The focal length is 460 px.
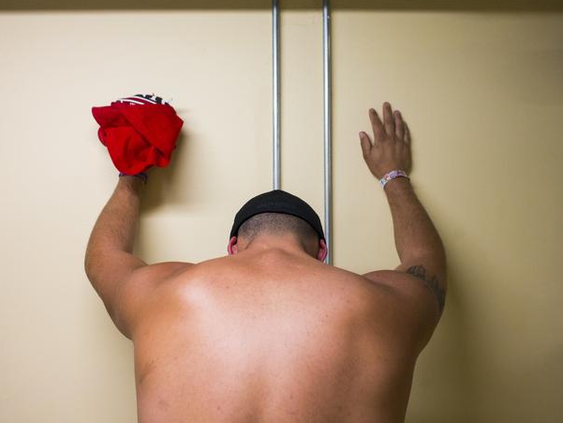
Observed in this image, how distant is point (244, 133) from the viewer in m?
1.24

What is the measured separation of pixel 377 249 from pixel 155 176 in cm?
63

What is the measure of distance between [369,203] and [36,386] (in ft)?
3.35

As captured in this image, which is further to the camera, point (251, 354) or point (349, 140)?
point (349, 140)

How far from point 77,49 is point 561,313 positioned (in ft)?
4.98

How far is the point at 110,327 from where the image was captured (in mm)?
1237

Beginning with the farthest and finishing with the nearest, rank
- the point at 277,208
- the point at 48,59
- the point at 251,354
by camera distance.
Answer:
the point at 48,59
the point at 277,208
the point at 251,354

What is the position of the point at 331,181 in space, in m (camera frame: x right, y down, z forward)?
(0.13, -0.08, 1.25)

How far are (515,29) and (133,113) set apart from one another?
1.07 meters

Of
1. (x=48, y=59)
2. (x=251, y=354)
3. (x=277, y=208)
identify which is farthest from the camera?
(x=48, y=59)

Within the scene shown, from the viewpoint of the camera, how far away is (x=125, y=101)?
1142 millimetres

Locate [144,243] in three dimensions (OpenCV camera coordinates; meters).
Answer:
(-0.36, 0.08, 1.23)

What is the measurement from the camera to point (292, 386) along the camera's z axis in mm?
740

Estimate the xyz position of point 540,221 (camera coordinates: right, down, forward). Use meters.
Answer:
(0.72, 0.03, 1.31)

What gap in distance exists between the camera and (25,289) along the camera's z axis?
1228 millimetres

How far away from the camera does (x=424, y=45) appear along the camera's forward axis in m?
1.28

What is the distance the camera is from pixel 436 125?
128 cm

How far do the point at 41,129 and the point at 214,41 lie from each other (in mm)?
520

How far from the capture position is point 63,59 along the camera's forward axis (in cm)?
123

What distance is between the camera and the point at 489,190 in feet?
4.24

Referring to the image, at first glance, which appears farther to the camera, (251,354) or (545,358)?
(545,358)

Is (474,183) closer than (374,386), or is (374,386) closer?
(374,386)

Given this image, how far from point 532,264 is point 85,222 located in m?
1.23
